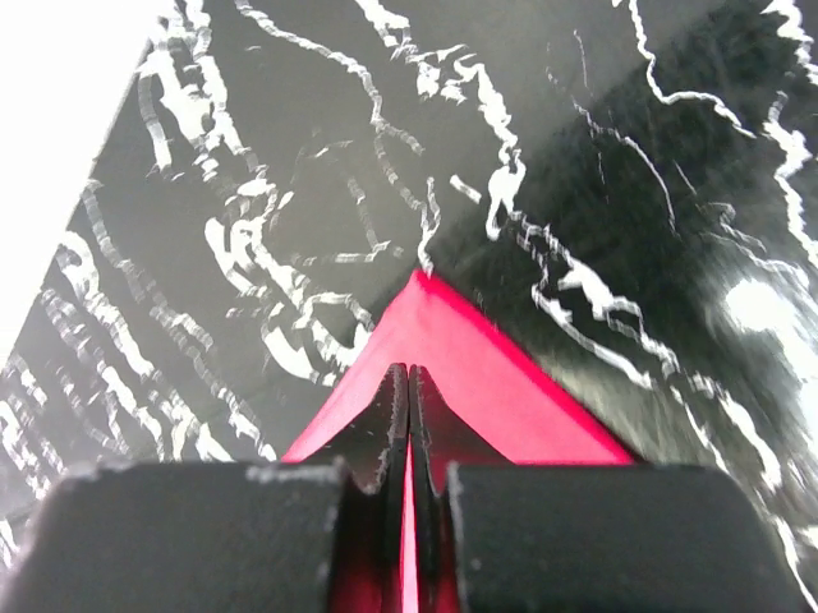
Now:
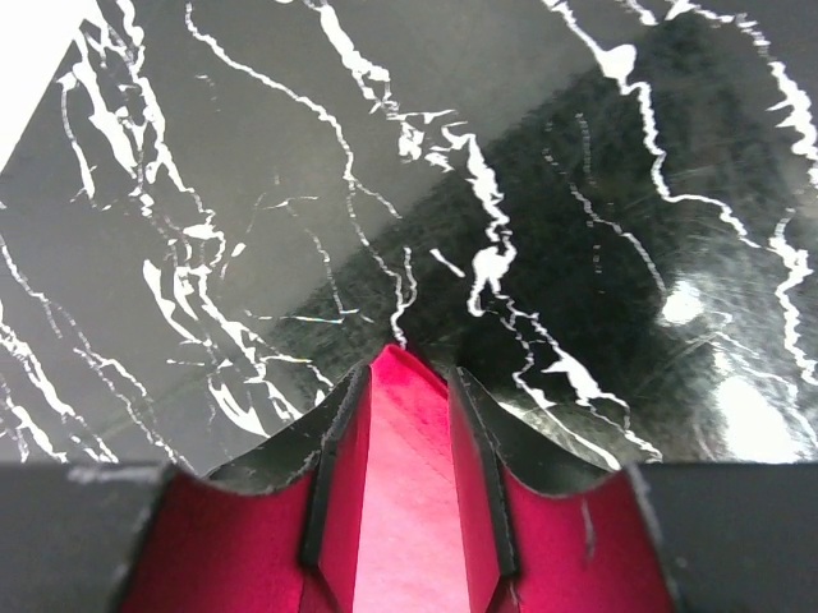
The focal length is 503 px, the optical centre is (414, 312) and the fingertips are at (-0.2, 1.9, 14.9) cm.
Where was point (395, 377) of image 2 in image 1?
[424, 301]
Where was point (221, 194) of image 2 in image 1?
[272, 149]
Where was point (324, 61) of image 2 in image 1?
[351, 18]
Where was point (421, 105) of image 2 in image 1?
[435, 44]
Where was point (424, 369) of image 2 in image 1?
[451, 292]
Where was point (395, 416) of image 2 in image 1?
[427, 342]
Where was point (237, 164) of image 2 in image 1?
[283, 120]
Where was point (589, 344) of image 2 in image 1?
[599, 251]
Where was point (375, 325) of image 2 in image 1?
[404, 254]
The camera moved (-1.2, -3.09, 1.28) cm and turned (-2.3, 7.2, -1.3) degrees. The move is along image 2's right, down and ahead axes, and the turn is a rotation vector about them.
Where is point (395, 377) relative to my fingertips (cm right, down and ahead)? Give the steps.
In image 1: (424, 301)
Lens distortion: small
Without the rotation = (424, 301) rotated by (2.3, -7.2, 1.3) degrees = (361, 280)
Shift in y = 280 - 377 = -97 px
Pixels from centre = 280 - 312 = -32 px
Depth = (focal length * move down - pixels from centre * move ahead) / shift = (503 * (-3.09) - (-32) * 1.28) / (-97) = (-1554.27 - (-40.96)) / (-97) = -1513.31 / (-97) = 15.6 cm
Right of the camera = (x - centre x) * depth / focal length = (395 - 414) * 15.6 / 503 = -0.6 cm
Down from the camera = (y - centre y) * depth / focal length = (377 - 312) * 15.6 / 503 = 2.0 cm
Offset = (right, down, depth) - fingertips = (-0.6, 2.0, 15.6) - (-0.2, 1.9, 14.9) = (-0.4, 0.1, 0.7) cm
Between the fingers? yes
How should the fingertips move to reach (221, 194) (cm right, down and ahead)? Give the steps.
In image 1: (272, 149)
Lens distortion: small
Without the rotation = (272, 149) rotated by (2.3, -7.2, 1.3) degrees = (202, 114)
Shift in y = 114 - 194 = -80 px
Pixels from centre = 114 - 312 = -198 px
Depth = (focal length * move down - pixels from centre * move ahead) / shift = (503 * (-3.09) - (-198) * 1.28) / (-80) = (-1554.27 - (-253.44)) / (-80) = -1300.83 / (-80) = 16.3 cm
Right of the camera = (x - centre x) * depth / focal length = (221 - 414) * 16.3 / 503 = -6.3 cm
Down from the camera = (y - centre y) * depth / focal length = (194 - 312) * 16.3 / 503 = -3.8 cm
Offset = (right, down, depth) - fingertips = (-6.3, -3.8, 16.3) - (-0.2, 1.9, 14.9) = (-6.1, -5.7, 1.4) cm
Between the fingers? no
